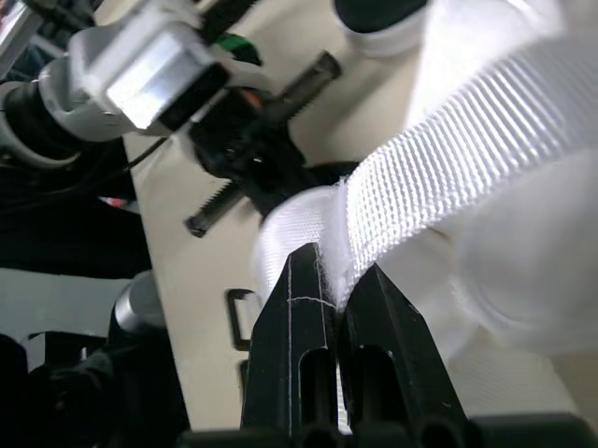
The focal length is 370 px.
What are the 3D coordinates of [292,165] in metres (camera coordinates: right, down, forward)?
(-0.004, -0.029, 0.184)

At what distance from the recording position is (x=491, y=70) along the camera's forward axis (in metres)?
0.076

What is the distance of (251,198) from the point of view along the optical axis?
188 millimetres

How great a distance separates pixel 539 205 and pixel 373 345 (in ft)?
0.281

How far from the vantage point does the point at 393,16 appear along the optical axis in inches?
8.27

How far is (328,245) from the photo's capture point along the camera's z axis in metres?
0.076

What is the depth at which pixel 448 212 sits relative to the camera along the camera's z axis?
0.209ft

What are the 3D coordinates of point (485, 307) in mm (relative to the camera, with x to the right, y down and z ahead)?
(61, 28, 122)

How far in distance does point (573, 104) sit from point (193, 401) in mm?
246

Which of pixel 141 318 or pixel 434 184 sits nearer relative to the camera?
pixel 434 184

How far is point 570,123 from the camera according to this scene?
0.070 meters

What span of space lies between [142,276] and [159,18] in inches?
14.72

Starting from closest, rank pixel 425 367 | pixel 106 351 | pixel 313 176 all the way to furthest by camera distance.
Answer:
pixel 425 367 → pixel 313 176 → pixel 106 351

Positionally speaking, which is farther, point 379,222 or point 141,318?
point 141,318

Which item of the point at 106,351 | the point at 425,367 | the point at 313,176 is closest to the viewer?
the point at 425,367

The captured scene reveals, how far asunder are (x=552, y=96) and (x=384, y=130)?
144 millimetres

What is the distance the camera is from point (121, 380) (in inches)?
14.10

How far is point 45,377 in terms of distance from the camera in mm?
309

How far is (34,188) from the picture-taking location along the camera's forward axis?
301 mm

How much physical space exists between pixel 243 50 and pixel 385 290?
18.3cm

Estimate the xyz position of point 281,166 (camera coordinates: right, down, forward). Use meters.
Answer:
(-0.010, -0.029, 0.184)

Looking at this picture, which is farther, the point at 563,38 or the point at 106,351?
the point at 106,351

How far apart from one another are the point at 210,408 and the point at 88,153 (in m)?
0.243
